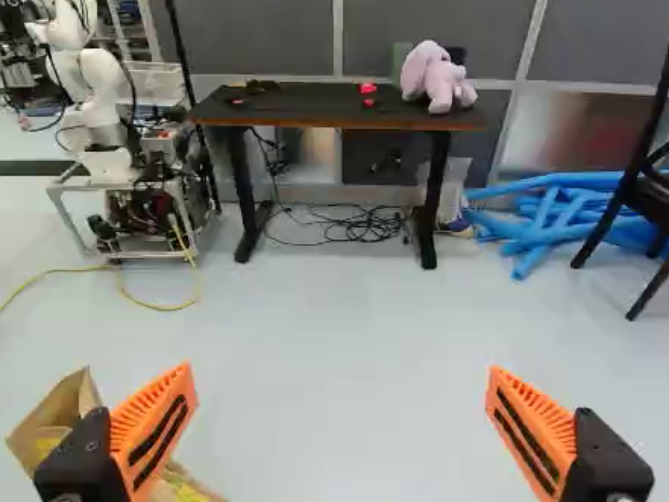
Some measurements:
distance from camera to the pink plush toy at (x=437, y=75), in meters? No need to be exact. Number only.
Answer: 1.35
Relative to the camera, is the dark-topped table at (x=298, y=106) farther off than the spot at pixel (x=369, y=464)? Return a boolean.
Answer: true
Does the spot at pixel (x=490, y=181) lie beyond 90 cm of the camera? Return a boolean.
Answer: true
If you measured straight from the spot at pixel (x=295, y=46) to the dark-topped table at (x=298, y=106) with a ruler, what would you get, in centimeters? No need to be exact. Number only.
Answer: 46
